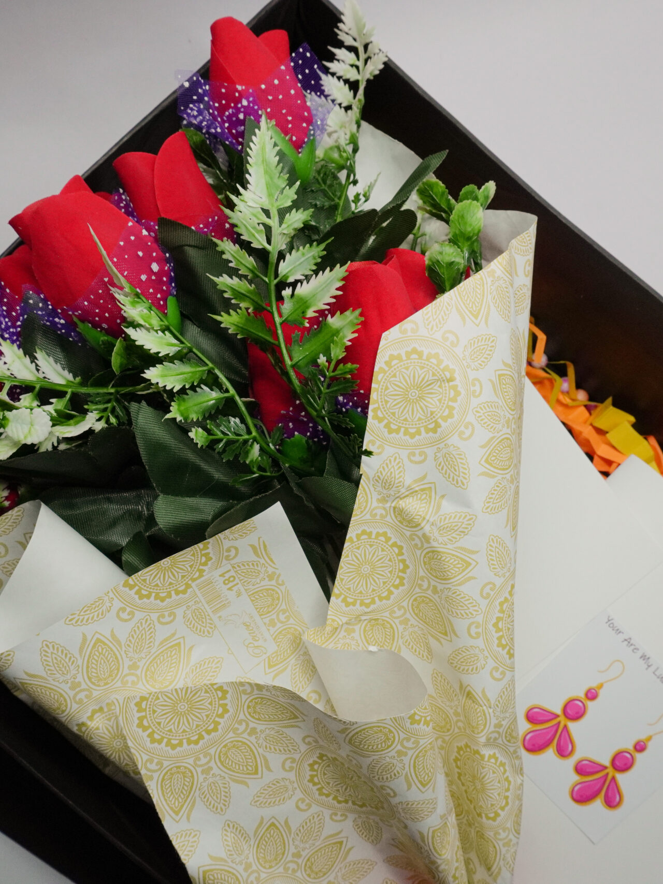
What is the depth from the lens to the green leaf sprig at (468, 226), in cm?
38.5
